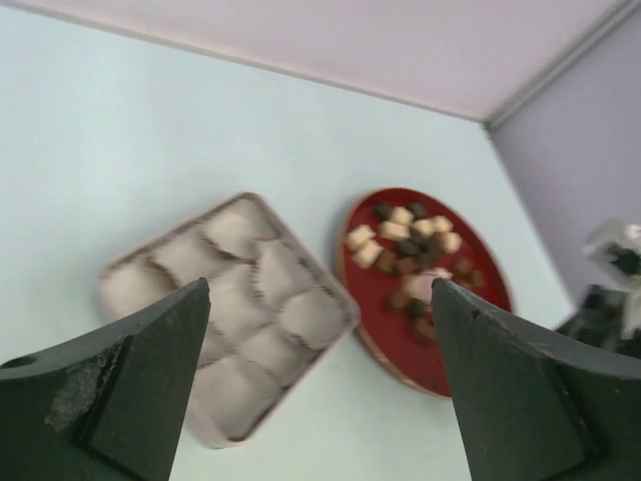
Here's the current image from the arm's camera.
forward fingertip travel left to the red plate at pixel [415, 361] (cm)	10.9
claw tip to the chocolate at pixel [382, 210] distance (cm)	41.4
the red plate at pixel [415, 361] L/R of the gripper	right
